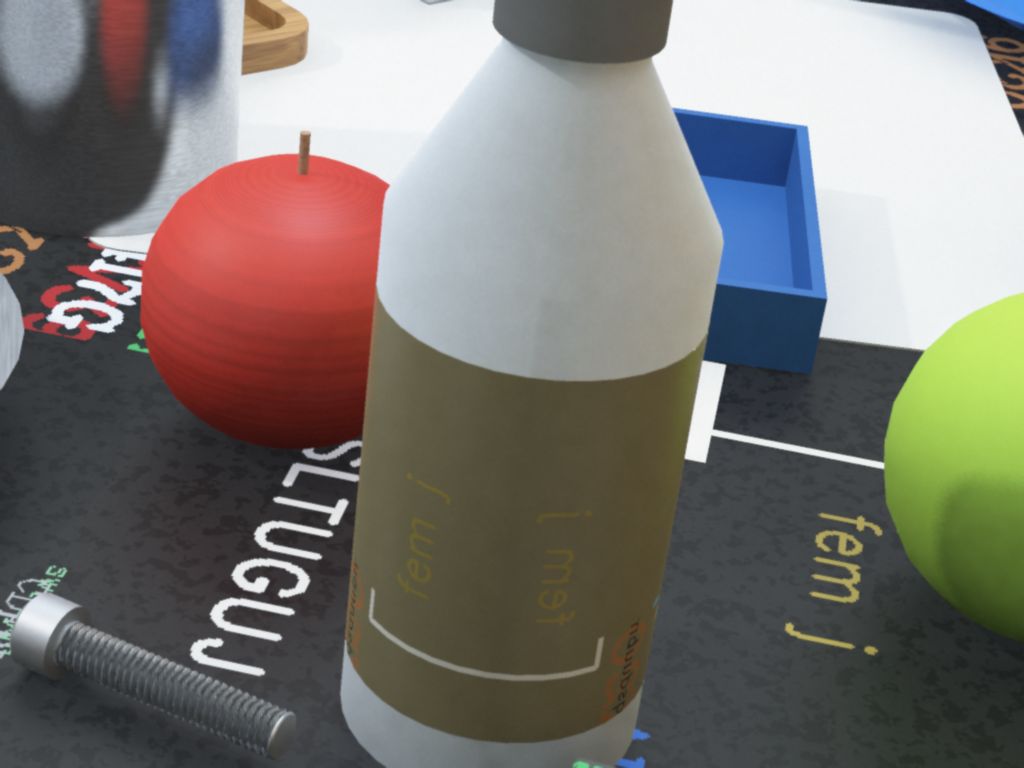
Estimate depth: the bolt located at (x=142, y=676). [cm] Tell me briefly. The range from the camera to the bolt located at (x=142, y=676) is 39.7cm.
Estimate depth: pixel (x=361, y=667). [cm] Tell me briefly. The range from the camera to pixel (x=361, y=667) is 39.6cm.
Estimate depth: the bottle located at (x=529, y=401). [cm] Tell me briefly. The range from the camera to the bottle located at (x=529, y=401) is 34.7cm.
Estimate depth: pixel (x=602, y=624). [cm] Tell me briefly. The range from the camera to pixel (x=602, y=624) is 37.8cm.
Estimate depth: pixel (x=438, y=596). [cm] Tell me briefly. The range from the camera to pixel (x=438, y=596) is 37.2cm.
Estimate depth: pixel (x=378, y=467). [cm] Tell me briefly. The range from the camera to pixel (x=378, y=467) is 37.3cm.
